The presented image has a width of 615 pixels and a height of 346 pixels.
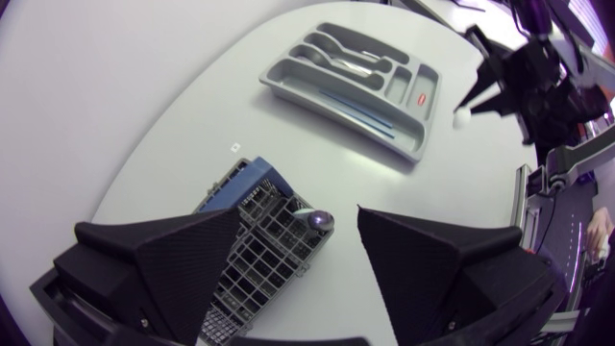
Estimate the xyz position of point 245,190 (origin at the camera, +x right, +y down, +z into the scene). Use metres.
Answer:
(-0.040, 0.026, 0.159)

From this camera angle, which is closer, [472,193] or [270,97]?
[472,193]

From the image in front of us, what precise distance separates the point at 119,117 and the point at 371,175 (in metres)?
0.578

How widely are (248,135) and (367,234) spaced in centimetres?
37.0

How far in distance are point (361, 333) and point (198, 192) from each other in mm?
391

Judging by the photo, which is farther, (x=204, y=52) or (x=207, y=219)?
(x=204, y=52)

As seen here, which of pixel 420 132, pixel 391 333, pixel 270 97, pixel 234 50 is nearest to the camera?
pixel 391 333

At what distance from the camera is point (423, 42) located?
549mm

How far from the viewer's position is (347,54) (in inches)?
19.59

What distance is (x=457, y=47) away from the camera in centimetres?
54.2

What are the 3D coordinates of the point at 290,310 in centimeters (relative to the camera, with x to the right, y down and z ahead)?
(-1.2, 24.6, 28.5)

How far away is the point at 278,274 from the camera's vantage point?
0.210 meters

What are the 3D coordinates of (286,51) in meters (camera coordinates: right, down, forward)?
(-0.027, -0.244, 0.464)

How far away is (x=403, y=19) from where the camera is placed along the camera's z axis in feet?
2.026

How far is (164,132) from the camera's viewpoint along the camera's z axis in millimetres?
466

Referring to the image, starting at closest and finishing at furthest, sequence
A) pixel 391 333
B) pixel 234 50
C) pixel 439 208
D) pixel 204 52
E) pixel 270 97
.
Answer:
1. pixel 391 333
2. pixel 439 208
3. pixel 270 97
4. pixel 204 52
5. pixel 234 50

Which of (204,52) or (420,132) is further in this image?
(204,52)

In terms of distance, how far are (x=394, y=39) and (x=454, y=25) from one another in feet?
1.368

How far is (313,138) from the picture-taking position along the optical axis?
419 mm

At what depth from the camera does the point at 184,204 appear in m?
0.381

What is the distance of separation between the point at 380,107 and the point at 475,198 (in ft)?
0.920

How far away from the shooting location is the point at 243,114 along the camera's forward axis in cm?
46.2

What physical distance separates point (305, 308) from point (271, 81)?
42.2 centimetres
